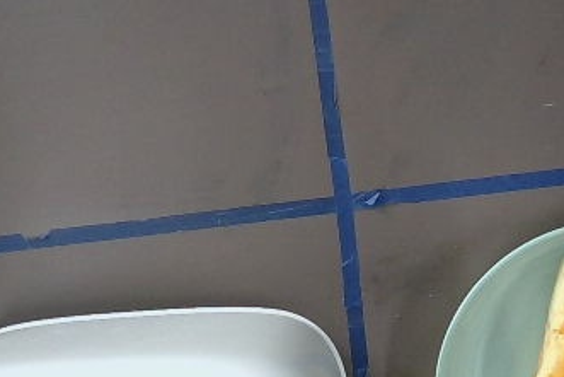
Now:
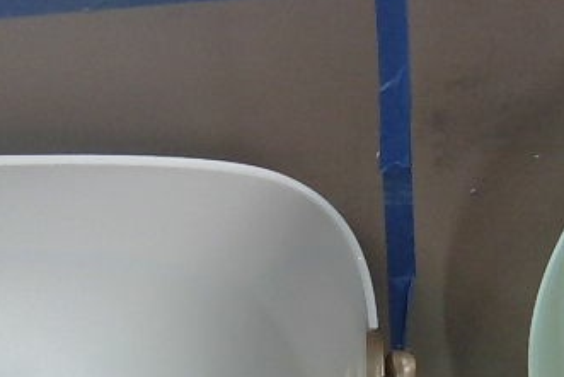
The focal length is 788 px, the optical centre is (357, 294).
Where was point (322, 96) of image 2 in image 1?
[311, 270]
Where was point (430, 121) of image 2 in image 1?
[370, 280]
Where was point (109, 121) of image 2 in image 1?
[191, 290]
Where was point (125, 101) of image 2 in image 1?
[200, 278]
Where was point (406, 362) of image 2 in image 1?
out of view
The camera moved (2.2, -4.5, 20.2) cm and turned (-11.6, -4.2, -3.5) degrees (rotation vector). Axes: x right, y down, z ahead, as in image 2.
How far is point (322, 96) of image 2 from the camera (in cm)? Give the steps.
In image 1: (311, 270)
Lens distortion: small
Corrected for the turn = (311, 270) rotated by (11.6, 4.2, 3.5) degrees = (375, 106)
Shift in x = 375 − 322 = 53 px
Pixels from centre = 375 − 357 = 18 px
Depth = (focal length × move right − pixels from centre × move ahead) ÷ shift = (788 × 2.2 − 18 × 20.2) ÷ 53 = (1733.6 − 363.6) ÷ 53 = 1370 ÷ 53 = 25.8 cm
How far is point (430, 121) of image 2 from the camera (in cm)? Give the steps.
In image 1: (370, 280)
Lens distortion: small
Corrected for the turn = (370, 280) rotated by (11.6, 4.2, 3.5) degrees = (435, 120)
Shift in x = 435 − 430 = 5 px, too small to triangulate
Estimated depth ≈ 25.9 cm
